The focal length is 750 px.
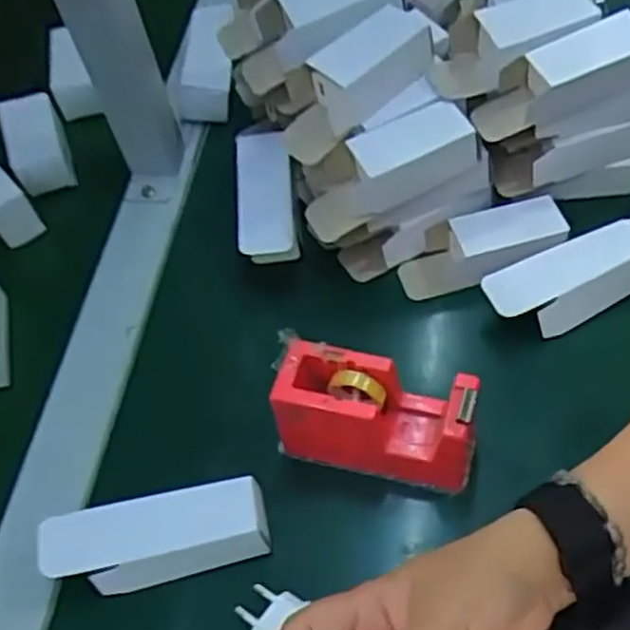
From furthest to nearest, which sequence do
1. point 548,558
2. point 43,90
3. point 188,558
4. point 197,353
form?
point 43,90 > point 197,353 > point 188,558 > point 548,558

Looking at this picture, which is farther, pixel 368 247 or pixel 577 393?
pixel 368 247

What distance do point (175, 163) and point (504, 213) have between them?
296 mm

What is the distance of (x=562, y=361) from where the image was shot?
56.8 centimetres

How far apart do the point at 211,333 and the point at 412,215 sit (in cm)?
19.6

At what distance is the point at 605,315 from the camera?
1.891ft

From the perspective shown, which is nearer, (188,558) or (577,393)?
(188,558)

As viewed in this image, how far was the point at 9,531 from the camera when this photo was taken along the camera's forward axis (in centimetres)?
52.0

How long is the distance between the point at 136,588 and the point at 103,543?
1.47 inches

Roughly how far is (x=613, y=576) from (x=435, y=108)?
1.287 ft

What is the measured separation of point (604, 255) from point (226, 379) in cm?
33.2

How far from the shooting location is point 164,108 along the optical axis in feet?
2.329

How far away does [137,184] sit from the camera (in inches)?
28.31

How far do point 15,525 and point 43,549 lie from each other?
0.060m

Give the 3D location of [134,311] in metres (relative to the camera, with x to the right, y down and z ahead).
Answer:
(-0.141, 0.002, 0.645)

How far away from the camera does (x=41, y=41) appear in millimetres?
738

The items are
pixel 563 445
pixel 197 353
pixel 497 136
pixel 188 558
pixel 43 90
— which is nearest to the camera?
pixel 188 558

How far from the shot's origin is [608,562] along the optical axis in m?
0.304

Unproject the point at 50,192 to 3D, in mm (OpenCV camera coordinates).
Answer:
(-227, -100, 743)

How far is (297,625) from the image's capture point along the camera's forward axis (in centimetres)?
28.0

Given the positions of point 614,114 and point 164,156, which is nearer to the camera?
point 614,114

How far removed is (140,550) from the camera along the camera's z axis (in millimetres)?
476

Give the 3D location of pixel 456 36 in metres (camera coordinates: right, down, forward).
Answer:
(0.115, -0.215, 0.634)
